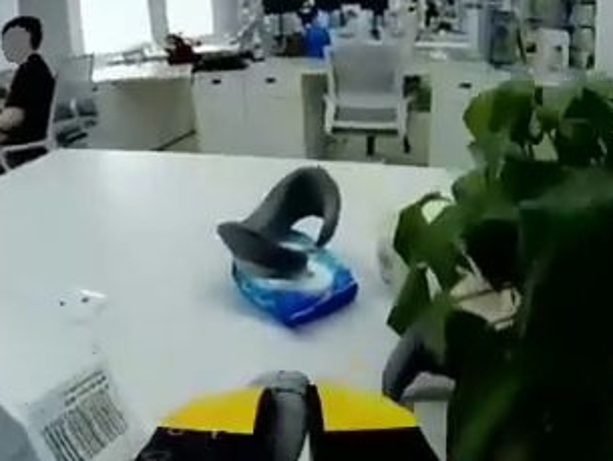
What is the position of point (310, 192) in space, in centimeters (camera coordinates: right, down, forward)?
(0.6, -5.1, 56.4)

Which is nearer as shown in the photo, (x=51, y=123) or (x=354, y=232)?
(x=354, y=232)

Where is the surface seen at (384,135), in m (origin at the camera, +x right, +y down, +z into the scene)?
(0.474, -0.559, 2.472)

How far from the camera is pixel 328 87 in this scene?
8.238 feet

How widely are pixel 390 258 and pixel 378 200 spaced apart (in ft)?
0.892

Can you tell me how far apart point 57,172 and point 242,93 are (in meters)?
1.836

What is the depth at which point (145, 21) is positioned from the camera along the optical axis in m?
5.308

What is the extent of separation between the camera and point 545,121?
23.3 centimetres

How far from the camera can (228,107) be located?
270.2 cm

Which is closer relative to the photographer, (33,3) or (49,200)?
(49,200)

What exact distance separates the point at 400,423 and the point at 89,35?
581.3 cm

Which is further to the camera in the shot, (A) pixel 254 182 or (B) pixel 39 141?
(B) pixel 39 141

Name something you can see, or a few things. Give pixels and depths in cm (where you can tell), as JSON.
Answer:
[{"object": "grey neck pillow", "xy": [284, 220], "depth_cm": 57.9}, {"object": "white table", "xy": [33, 270], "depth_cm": 55.5}, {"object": "leafy plant", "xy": [595, 290], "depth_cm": 16.9}, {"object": "barcode label", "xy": [83, 421]}, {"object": "blue packet", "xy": [298, 294], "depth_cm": 46.4}]

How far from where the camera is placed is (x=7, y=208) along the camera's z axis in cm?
76.6

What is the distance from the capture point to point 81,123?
270.6 cm

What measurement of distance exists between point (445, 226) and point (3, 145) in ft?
7.823

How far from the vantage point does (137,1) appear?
5.080 metres

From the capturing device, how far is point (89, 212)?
74.2cm
